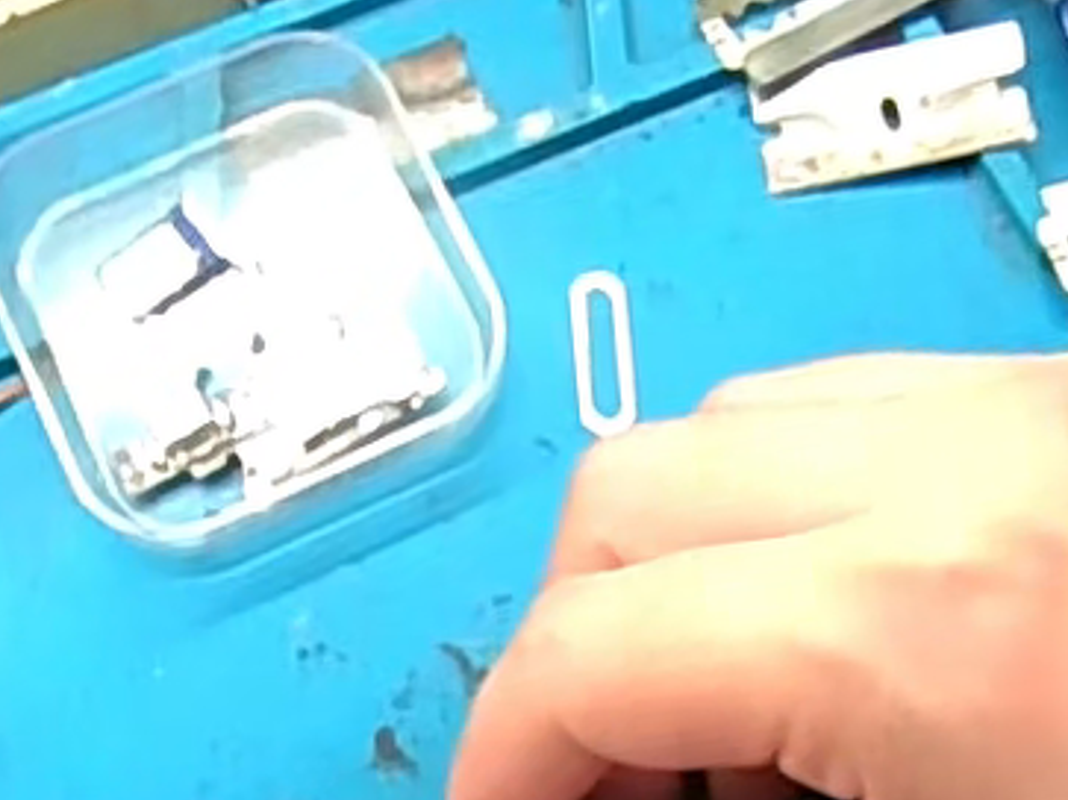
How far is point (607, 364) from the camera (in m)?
0.238
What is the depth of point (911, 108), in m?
0.247
